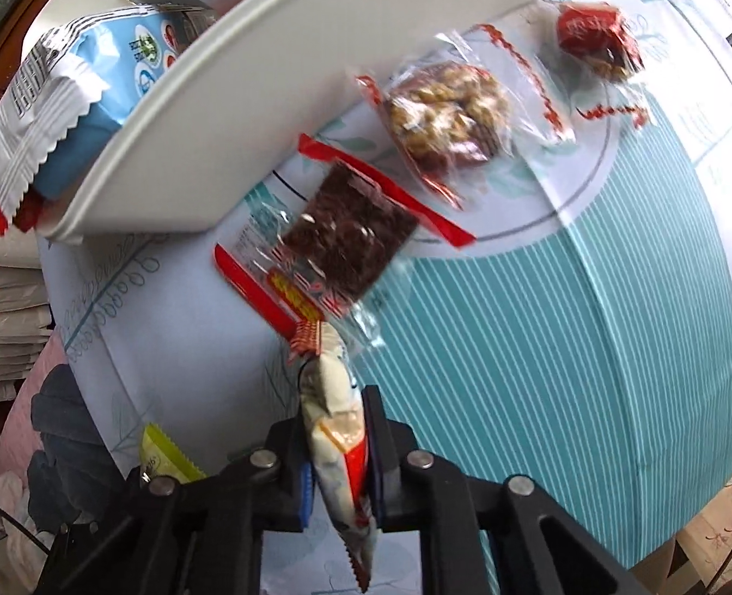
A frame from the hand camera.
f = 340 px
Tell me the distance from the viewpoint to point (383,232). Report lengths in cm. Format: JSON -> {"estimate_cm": 11.8}
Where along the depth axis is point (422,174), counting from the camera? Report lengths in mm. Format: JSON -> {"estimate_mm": 114}
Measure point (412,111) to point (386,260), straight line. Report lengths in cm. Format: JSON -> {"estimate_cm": 5.5}
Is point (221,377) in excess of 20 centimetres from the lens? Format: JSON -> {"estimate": false}
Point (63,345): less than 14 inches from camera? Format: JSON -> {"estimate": true}
